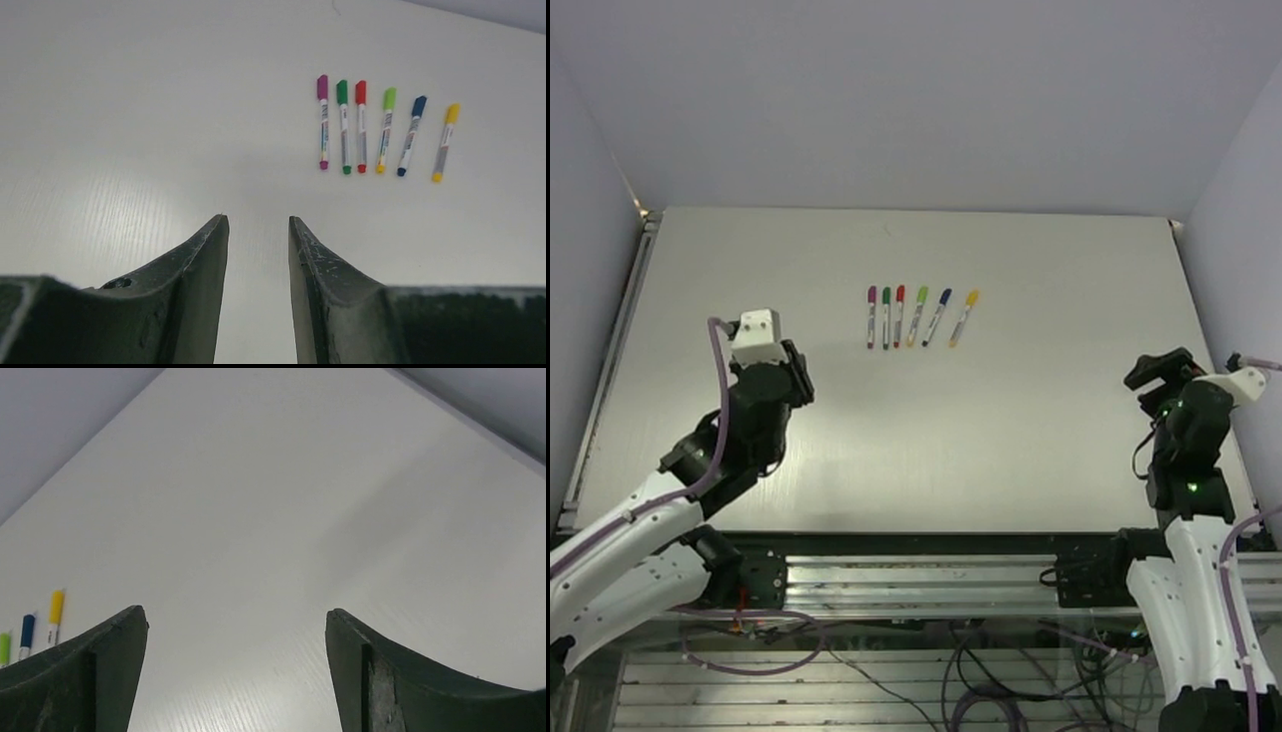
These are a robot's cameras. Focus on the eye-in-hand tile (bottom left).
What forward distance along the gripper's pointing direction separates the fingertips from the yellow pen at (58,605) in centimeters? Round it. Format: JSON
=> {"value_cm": 18}
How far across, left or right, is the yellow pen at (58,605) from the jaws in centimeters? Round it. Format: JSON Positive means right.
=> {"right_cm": -23}
